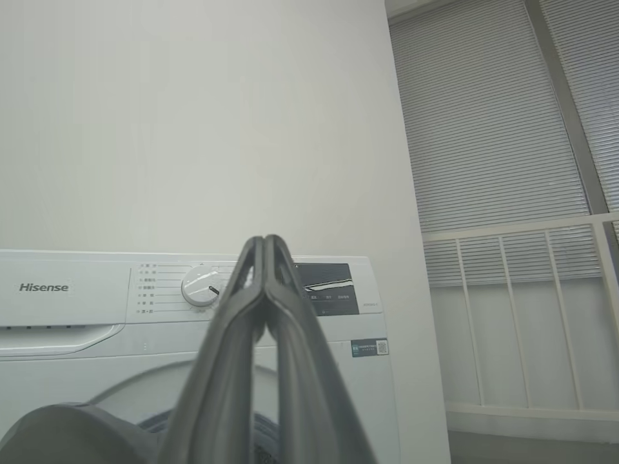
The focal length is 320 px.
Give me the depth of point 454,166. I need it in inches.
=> roughly 61.6 in
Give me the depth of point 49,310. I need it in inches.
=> roughly 14.1 in
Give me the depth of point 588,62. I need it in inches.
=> roughly 51.8 in
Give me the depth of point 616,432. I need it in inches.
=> roughly 52.4 in
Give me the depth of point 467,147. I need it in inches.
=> roughly 60.7 in
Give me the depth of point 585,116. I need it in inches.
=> roughly 52.3 in
